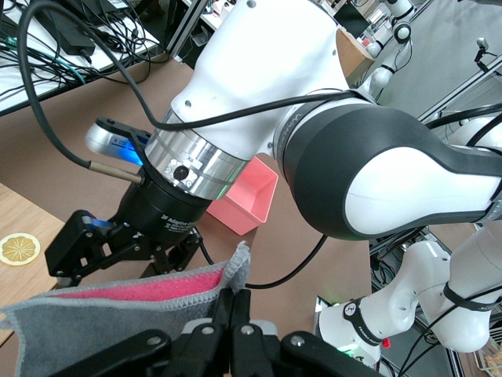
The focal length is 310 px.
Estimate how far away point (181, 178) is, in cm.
31.6
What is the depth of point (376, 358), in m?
0.884
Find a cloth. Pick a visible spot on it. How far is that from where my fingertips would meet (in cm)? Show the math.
Where the fingertips would meet: at (234, 307), depth ≈ 16.4 cm
Cloth: at (61, 326), depth ≈ 15.9 cm
Ahead = object depth − fingertip depth = 15.9 − 16.4 = -0.5 cm
Right of the fingertips ≈ -9.1 cm
Down from the fingertips ≈ 0.9 cm
Straight-line distance = √(ahead² + right² + down²) = √((-0.5)² + (-9.1)² + 0.9²) = 9.2 cm
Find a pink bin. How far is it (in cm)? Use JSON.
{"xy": [241, 216], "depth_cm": 89.2}
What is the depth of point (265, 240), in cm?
99.4
